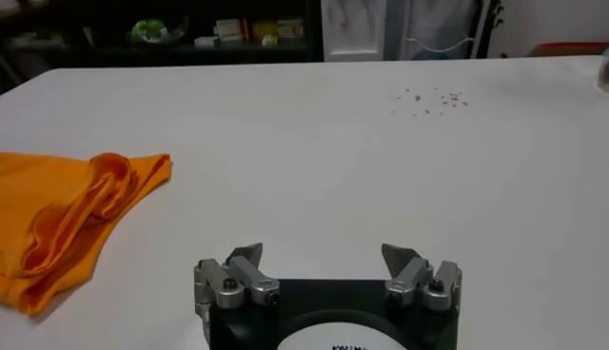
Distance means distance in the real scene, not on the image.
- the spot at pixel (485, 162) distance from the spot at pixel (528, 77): 0.26 meters
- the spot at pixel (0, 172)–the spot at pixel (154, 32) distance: 1.64 meters
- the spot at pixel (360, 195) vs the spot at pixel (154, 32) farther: the spot at pixel (154, 32)
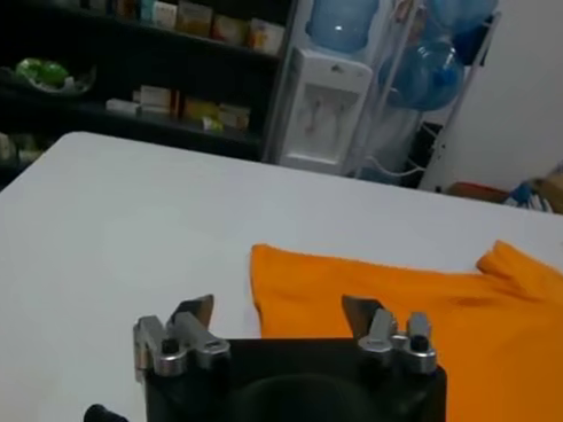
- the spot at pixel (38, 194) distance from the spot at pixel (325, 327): 0.36 meters
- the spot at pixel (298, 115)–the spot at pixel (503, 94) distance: 1.20 meters
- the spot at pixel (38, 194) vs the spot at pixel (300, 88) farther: the spot at pixel (300, 88)
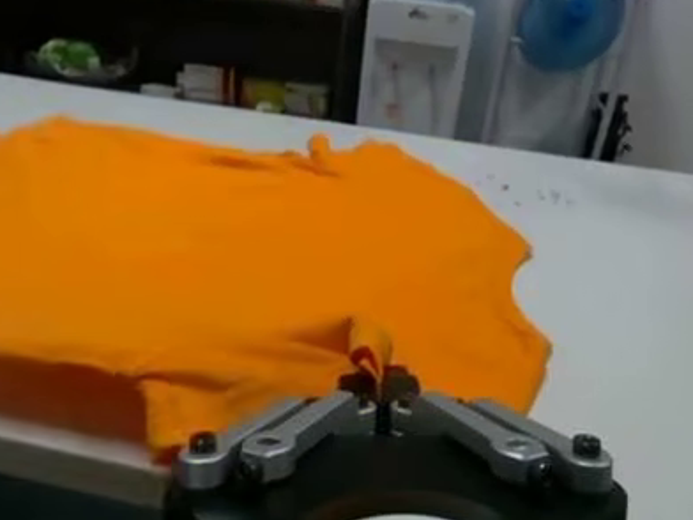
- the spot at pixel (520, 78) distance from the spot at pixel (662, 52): 0.45 meters
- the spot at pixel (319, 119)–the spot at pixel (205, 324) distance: 1.71 meters
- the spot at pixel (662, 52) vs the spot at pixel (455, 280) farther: the spot at pixel (662, 52)
